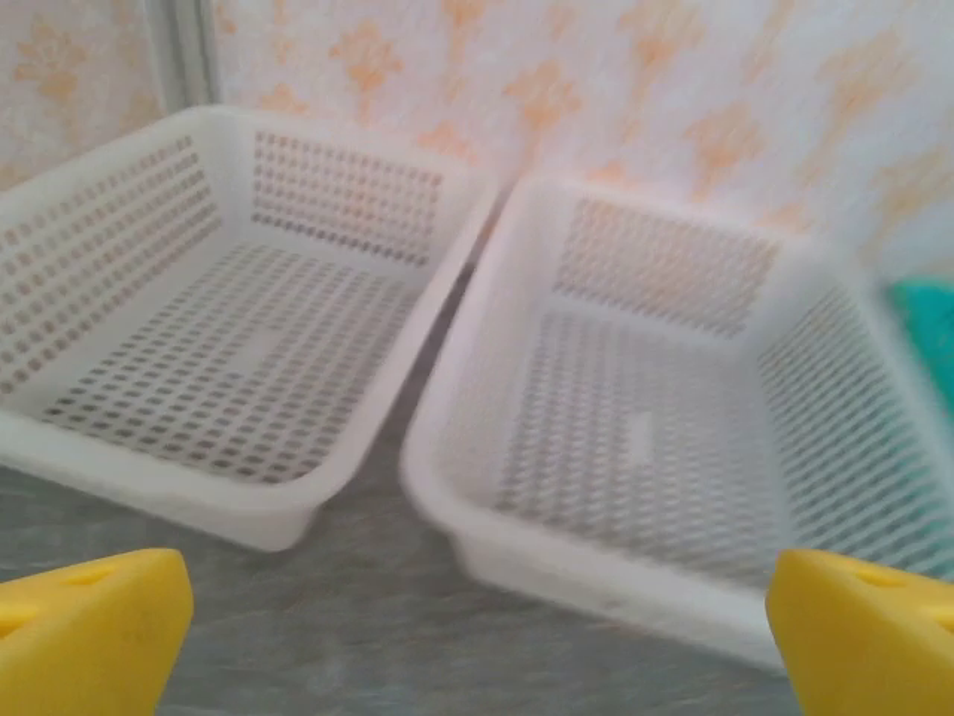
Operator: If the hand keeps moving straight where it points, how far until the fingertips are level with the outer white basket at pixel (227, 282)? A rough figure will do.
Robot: ~38 cm
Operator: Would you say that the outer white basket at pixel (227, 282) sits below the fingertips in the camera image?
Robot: no
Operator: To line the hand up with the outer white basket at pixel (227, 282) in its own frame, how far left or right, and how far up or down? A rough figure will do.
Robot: 20 cm to the left and 8 cm down
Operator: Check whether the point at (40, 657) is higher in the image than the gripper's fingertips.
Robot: no
